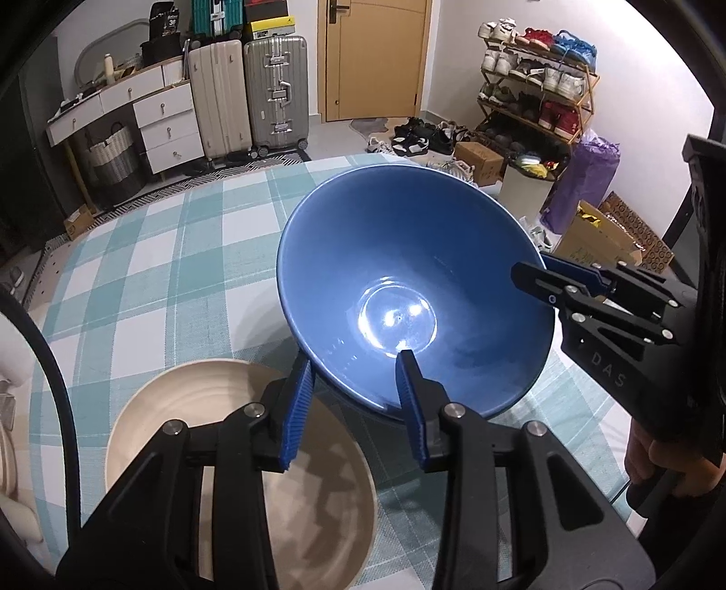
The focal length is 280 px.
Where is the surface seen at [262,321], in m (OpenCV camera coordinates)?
(-0.111, 0.043, 0.310)

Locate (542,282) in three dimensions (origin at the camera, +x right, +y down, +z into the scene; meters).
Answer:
(0.116, -0.001, 0.146)

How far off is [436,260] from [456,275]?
21 mm

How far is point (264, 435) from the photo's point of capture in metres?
0.071

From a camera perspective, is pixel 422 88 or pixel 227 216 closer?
pixel 227 216

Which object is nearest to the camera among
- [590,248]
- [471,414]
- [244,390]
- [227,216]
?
[471,414]

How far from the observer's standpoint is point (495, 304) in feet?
0.644

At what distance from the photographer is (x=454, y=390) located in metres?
0.160

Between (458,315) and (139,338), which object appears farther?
(139,338)

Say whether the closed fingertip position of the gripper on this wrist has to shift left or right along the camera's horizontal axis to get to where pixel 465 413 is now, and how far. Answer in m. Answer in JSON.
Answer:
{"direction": "right", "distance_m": 0.033}

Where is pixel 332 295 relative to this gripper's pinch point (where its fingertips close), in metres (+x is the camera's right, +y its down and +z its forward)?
(-0.017, -0.027, 0.061)

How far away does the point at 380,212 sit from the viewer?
8.37 inches

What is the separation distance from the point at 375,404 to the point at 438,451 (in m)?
0.049

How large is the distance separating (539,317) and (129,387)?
41.5cm

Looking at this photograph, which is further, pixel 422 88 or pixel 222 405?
pixel 422 88

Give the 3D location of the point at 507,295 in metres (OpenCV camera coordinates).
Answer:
(0.114, 0.009, 0.189)

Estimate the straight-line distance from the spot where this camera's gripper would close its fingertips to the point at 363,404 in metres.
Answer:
0.025

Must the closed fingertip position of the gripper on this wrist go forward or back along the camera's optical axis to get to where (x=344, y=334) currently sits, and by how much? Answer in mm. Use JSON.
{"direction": "forward", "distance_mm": 53}

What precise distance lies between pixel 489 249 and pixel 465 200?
44mm

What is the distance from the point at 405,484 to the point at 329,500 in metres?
0.071

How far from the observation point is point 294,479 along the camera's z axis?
0.634ft

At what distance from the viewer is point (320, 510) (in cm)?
17.0

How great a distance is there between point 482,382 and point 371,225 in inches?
5.52

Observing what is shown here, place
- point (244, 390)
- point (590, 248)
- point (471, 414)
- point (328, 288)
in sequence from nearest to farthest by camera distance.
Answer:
1. point (471, 414)
2. point (328, 288)
3. point (244, 390)
4. point (590, 248)

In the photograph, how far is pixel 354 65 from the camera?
6.568 ft

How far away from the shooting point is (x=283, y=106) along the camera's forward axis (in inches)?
62.38

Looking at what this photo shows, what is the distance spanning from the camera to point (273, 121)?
164.1 centimetres
